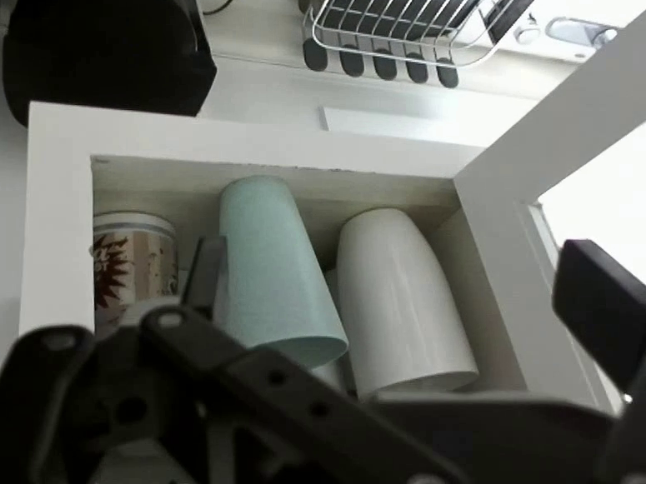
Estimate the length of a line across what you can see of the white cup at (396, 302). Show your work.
Actual size ≈ 14.8 cm
Endpoints: (372, 209), (416, 379)
Apparent size = √((416 - 372)² + (379 - 209)²) = 176 px
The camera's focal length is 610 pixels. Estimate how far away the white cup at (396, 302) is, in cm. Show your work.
Distance = focal length · actual size / apparent size = 610 · 14.8 / 176 = 51.3 cm
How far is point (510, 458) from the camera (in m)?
0.084
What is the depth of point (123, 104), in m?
0.645
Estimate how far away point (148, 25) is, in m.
0.577
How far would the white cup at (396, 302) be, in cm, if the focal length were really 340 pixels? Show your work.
Distance = focal length · actual size / apparent size = 340 · 14.8 / 176 = 28.6 cm
